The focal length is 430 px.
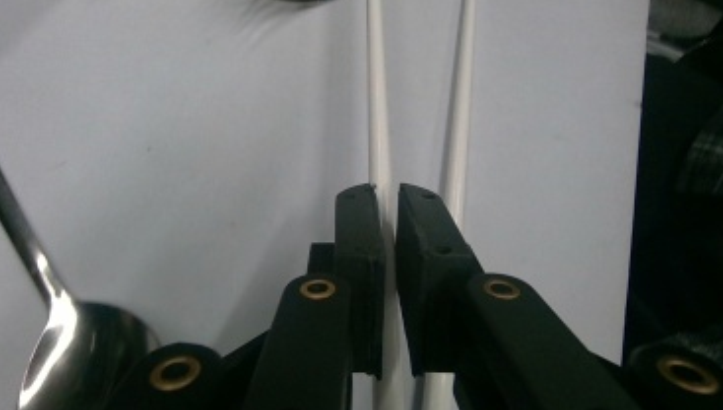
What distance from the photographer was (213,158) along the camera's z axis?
140 millimetres

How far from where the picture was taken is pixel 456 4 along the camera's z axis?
19.0cm

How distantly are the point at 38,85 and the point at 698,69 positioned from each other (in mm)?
471

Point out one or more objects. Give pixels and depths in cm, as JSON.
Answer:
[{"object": "spoon", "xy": [67, 341], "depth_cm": 10.7}, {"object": "white chopstick", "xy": [377, 135], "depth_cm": 15.4}]

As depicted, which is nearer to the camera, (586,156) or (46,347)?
(46,347)

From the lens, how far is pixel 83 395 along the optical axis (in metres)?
0.091

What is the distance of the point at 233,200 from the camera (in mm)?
135

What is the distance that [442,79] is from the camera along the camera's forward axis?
17.0 centimetres

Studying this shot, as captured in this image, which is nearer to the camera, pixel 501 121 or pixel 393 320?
pixel 393 320

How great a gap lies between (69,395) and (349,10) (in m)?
0.163

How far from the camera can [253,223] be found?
0.437 ft

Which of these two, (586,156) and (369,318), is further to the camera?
(586,156)

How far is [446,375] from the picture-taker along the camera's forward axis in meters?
0.102

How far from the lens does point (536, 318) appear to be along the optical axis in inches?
2.46

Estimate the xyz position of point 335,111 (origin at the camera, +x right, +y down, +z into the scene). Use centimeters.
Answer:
(-1.0, -3.5, 15.6)

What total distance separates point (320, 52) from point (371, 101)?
0.030 m

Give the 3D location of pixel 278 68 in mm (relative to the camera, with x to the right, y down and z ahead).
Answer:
(-32, -52, 160)

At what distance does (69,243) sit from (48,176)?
0.025 meters
